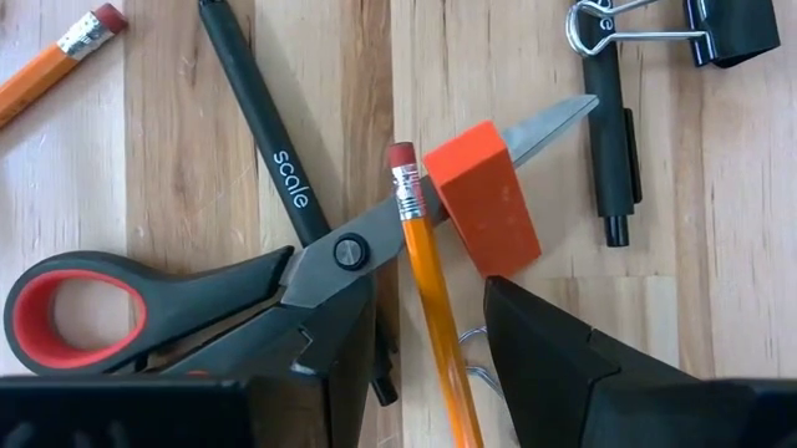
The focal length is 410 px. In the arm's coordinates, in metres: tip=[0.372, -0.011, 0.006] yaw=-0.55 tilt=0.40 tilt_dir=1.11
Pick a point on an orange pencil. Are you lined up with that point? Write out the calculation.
Orange pencil: at (429, 280)
Going straight down, the gripper lands at: (438, 298)
Offset right in the image ≈ -0.002 m
Offset up in the image ≈ 0.006 m
Image right, in the arm's axes = (cos(yaw), sin(yaw)) = (cos(-0.55), sin(-0.55)) = (0.853, -0.523)
Image up, in the arm's axes = (-sin(yaw), cos(yaw)) = (0.523, 0.853)
Move = offset right · image right + offset up · image up = -0.002 · (0.853, -0.523) + 0.006 · (0.523, 0.853) = (0.001, 0.006) m
New position = tip + move = (0.372, -0.011) + (0.001, 0.006) = (0.373, -0.005) m
Distance to move = √(0.001² + 0.006²) = 0.006 m
Lined up (within 0.02 m)? 0.006 < 0.02, so yes
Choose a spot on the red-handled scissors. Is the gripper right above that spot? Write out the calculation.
Red-handled scissors: at (187, 293)
Going straight down, the gripper lands at: (438, 298)
Offset right in the image ≈ -0.073 m
Offset up in the image ≈ 0.001 m
Image right, in the arm's axes = (cos(yaw), sin(yaw)) = (cos(-0.55), sin(-0.55)) = (0.853, -0.523)
Image up, in the arm's axes = (-sin(yaw), cos(yaw)) = (0.523, 0.853)
Move = offset right · image right + offset up · image up = -0.073 · (0.853, -0.523) + 0.001 · (0.523, 0.853) = (-0.062, 0.039) m
New position = tip + move = (0.372, -0.011) + (-0.062, 0.039) = (0.310, 0.028) m
Distance to move = √((-0.062)² + 0.039²) = 0.073 m
Lined up (within 0.02 m)? 0.073 ≥ 0.02, so no
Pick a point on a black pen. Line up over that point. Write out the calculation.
Black pen: at (269, 137)
Going straight down, the gripper lands at: (438, 298)
Offset right in the image ≈ -0.050 m
Offset up in the image ≈ 0.048 m
Image right, in the arm's axes = (cos(yaw), sin(yaw)) = (cos(-0.55), sin(-0.55)) = (0.853, -0.523)
Image up, in the arm's axes = (-sin(yaw), cos(yaw)) = (0.523, 0.853)
Move = offset right · image right + offset up · image up = -0.050 · (0.853, -0.523) + 0.048 · (0.523, 0.853) = (-0.018, 0.067) m
New position = tip + move = (0.372, -0.011) + (-0.018, 0.067) = (0.354, 0.056) m
Distance to move = √((-0.018)² + 0.067²) = 0.069 m
Lined up already (within 0.02 m)? 0.069 ≥ 0.02, so no
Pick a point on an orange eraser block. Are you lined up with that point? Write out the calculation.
Orange eraser block: at (483, 198)
Going straight down, the gripper lands at: (438, 298)
Offset right in the image ≈ 0.012 m
Offset up in the image ≈ 0.027 m
Image right, in the arm's axes = (cos(yaw), sin(yaw)) = (cos(-0.55), sin(-0.55)) = (0.853, -0.523)
Image up, in the arm's axes = (-sin(yaw), cos(yaw)) = (0.523, 0.853)
Move = offset right · image right + offset up · image up = 0.012 · (0.853, -0.523) + 0.027 · (0.523, 0.853) = (0.024, 0.017) m
New position = tip + move = (0.372, -0.011) + (0.024, 0.017) = (0.396, 0.006) m
Distance to move = √(0.024² + 0.017²) = 0.029 m
Lined up (within 0.02 m)? 0.029 ≥ 0.02, so no
